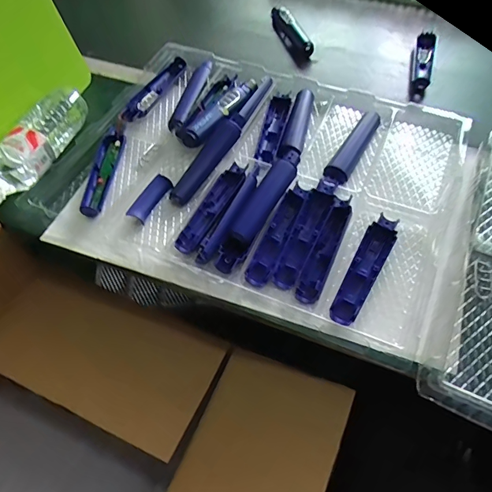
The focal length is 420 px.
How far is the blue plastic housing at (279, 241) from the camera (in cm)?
55.0
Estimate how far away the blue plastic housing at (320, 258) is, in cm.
53.1
